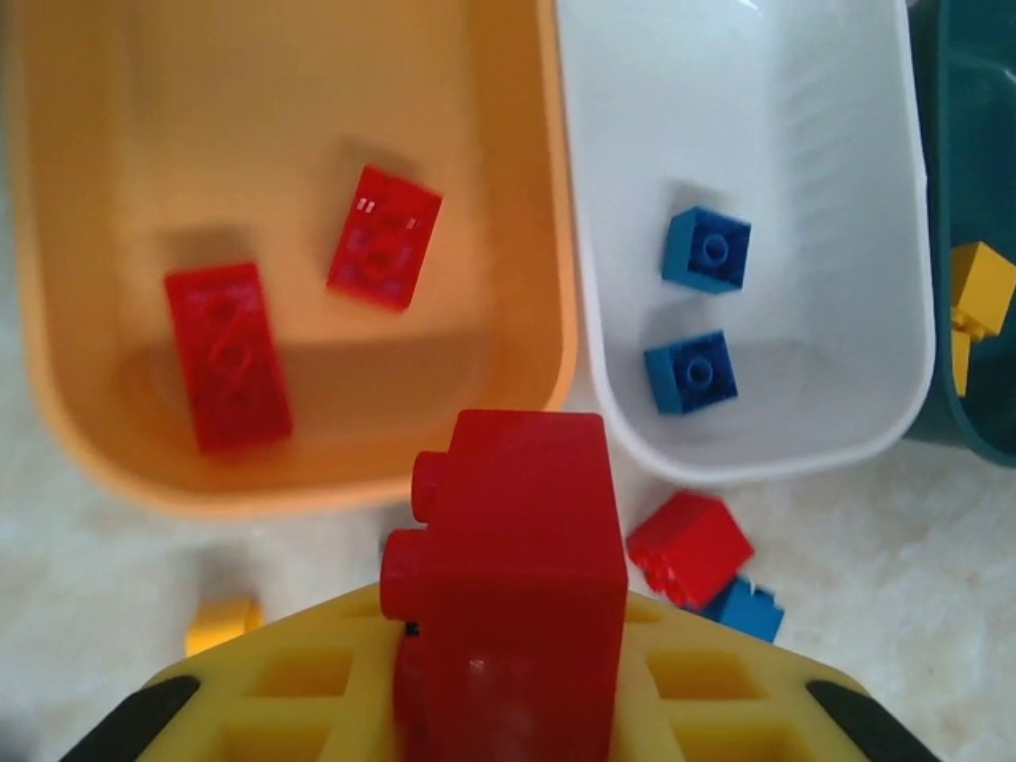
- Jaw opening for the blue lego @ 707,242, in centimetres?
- Best guess: 3.7 cm.
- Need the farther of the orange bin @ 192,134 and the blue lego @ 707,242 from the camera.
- It would be the blue lego.
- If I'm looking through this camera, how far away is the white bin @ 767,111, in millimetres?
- It's roughly 316 mm from the lens.
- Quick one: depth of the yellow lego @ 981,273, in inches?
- 12.6 in or so.
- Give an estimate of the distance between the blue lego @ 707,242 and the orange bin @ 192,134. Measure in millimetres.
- Close to 219 mm.
